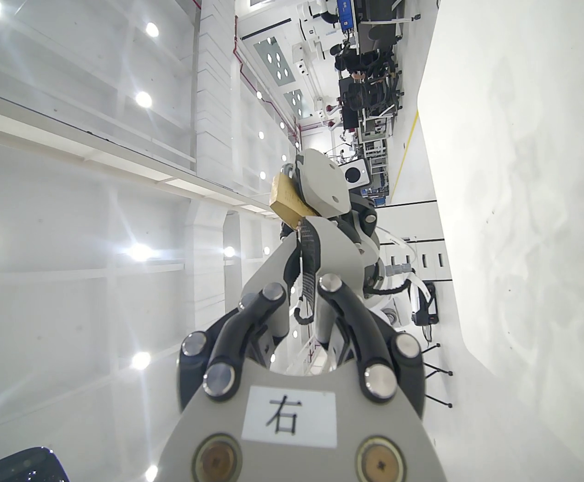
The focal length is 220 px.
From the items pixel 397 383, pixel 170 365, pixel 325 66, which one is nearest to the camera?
pixel 397 383

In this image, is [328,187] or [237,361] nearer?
[237,361]

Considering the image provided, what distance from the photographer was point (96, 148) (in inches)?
86.65

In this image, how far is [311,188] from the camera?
0.166 meters

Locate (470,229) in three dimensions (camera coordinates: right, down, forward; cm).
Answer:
(32.3, -2.1, 39.0)

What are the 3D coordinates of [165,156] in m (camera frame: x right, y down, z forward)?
(-2.055, -1.374, 3.486)

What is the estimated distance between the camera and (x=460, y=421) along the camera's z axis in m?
2.016

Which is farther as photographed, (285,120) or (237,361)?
(285,120)

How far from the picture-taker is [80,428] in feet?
7.548

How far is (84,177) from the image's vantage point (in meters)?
2.595

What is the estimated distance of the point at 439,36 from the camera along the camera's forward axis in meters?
0.387

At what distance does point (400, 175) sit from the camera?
15.073ft

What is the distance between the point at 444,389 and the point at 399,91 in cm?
502.6

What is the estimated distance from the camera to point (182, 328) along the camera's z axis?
12.172 feet

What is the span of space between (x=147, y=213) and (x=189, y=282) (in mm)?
1280

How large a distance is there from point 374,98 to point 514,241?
18.630 feet

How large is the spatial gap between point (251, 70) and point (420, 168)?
518.1 centimetres

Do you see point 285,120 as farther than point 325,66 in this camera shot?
Yes

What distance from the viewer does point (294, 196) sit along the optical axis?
6.56 inches

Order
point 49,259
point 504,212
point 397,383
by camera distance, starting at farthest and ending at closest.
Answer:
1. point 49,259
2. point 504,212
3. point 397,383

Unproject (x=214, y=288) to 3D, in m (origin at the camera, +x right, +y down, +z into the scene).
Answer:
(-1.414, 0.871, 4.084)

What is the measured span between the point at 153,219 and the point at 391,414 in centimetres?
399.0

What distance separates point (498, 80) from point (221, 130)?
4709mm
